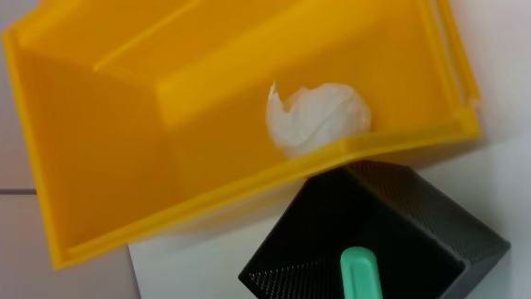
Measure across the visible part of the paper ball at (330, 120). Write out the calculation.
Physical size ≈ 5.6 cm
Edge pixels: (266, 120), (371, 120)
Size in pixels = 371 − 266 = 105 px
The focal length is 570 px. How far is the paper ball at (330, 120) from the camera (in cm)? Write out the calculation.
Depth = focal length × physical size / size in pixels = 570 × 5.6 / 105 = 30.4 cm
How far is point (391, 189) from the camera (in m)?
0.24
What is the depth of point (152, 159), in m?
0.39
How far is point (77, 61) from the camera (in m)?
0.35
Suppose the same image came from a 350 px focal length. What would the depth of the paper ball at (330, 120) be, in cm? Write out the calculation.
Depth = focal length × physical size / size in pixels = 350 × 5.6 / 105 = 18.7 cm
